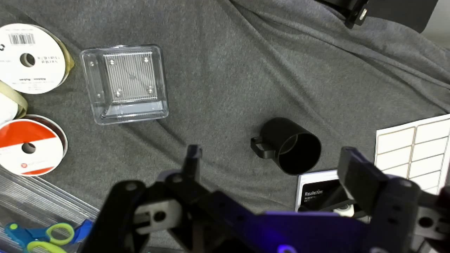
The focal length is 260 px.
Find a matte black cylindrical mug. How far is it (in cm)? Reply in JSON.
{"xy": [288, 153], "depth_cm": 52.2}
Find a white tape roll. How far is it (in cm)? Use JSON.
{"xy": [33, 60], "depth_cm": 38.7}
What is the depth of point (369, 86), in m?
0.556
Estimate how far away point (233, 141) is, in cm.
52.9
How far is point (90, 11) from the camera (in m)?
0.397
